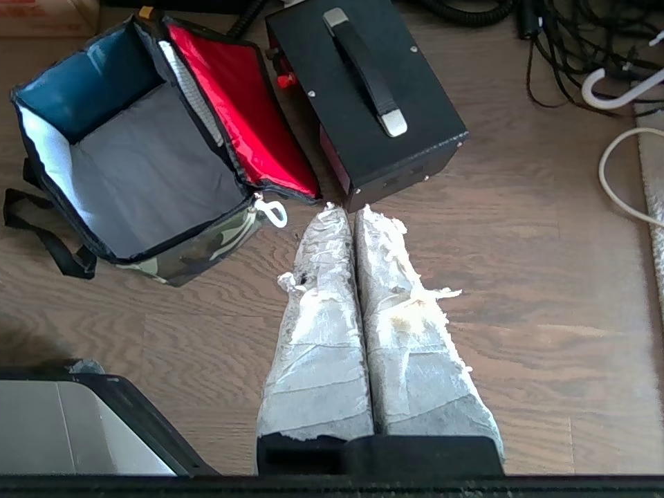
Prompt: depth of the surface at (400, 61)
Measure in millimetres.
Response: 594 millimetres

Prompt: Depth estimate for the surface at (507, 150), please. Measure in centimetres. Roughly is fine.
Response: 72 centimetres

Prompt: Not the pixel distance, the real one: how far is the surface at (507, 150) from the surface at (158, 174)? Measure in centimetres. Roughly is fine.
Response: 56 centimetres

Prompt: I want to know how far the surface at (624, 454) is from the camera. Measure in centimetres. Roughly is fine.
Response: 65 centimetres

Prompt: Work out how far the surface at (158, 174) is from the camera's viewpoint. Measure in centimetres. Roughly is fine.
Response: 69 centimetres

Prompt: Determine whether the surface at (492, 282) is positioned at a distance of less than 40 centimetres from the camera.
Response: no

